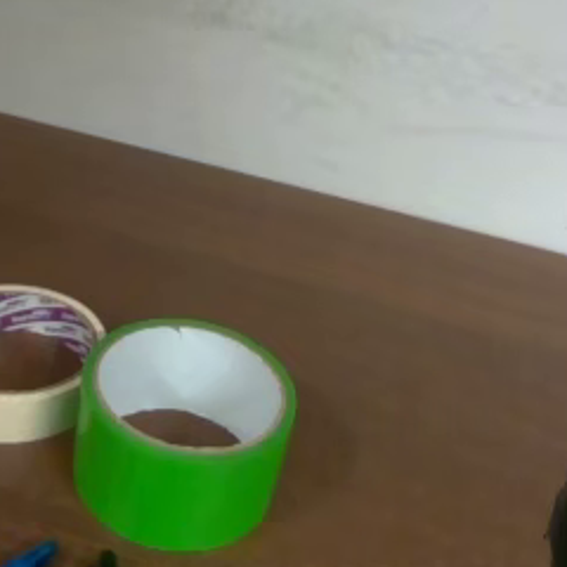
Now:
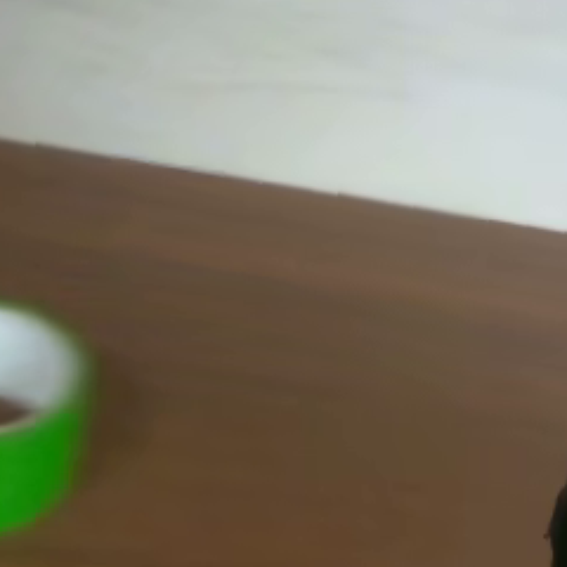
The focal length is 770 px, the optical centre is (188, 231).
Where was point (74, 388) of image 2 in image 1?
[278, 419]
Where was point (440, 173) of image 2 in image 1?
out of view
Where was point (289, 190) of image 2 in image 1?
[496, 241]
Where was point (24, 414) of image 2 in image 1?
[230, 438]
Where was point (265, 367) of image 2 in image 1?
[468, 424]
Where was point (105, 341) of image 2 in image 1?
[303, 375]
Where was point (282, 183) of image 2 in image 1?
[488, 233]
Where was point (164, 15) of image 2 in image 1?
[381, 54]
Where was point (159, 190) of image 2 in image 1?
[360, 229]
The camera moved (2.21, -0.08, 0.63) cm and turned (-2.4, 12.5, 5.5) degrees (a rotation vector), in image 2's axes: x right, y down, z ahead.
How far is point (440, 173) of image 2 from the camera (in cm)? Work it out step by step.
In image 1: out of view, so can't triangulate
Depth by eye ≈ 63.5 cm
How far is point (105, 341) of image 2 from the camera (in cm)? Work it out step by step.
In image 1: (303, 375)
Lens distortion: small
With the camera's turn undone = (303, 375) rotated by (2.4, -12.5, -5.5) degrees = (146, 337)
Disparity in x = 146 - 105 = 41 px
Pixels from centre = 146 - 188 = -42 px
Depth = (focal length * move right - pixels from centre * move ahead) / disparity = (770 * 2.21 - (-42) * 0.63) / 41 = (1701.7 - (-26.46)) / 41 = 1728.16 / 41 = 42.2 cm
